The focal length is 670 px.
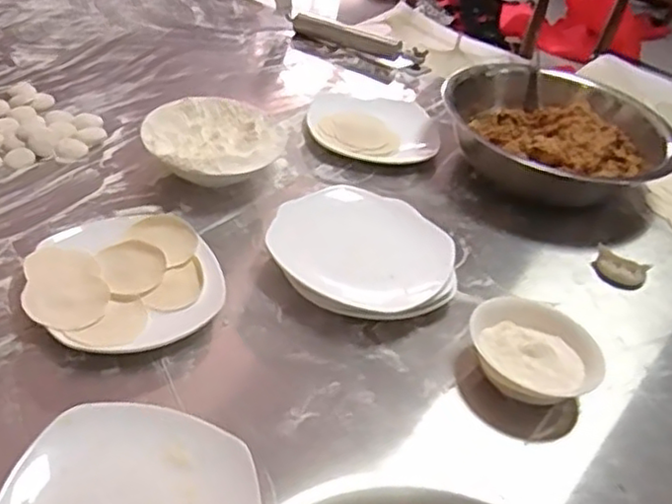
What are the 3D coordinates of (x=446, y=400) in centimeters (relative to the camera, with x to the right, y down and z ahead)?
(9.2, 12.8, 62.3)

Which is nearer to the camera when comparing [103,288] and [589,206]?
[103,288]

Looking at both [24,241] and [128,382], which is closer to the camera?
[128,382]

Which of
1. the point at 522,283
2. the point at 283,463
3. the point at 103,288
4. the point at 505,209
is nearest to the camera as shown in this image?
the point at 283,463

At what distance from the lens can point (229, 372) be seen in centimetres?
60.7

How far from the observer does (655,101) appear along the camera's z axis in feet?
4.562

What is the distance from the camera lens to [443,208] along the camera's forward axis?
84.4 cm

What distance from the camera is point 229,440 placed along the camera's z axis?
0.527 m

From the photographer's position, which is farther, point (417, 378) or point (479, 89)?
point (479, 89)

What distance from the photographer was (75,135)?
2.648 feet

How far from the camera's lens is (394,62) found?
3.654ft

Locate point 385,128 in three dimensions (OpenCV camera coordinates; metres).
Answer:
(0.062, -0.165, 0.899)

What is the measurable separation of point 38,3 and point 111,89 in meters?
0.346

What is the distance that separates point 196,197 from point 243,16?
57.9 centimetres

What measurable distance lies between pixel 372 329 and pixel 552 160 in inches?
12.97

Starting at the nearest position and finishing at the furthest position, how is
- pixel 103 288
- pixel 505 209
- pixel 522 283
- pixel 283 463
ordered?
pixel 283 463, pixel 103 288, pixel 522 283, pixel 505 209

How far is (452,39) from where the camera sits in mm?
1483

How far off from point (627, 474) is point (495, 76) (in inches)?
21.85

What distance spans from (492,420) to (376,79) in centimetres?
65.8

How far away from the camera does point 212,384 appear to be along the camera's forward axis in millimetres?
596

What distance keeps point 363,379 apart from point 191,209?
0.277m

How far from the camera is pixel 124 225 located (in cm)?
68.4

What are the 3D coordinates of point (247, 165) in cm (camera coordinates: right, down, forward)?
(-10.1, -9.8, 73.9)
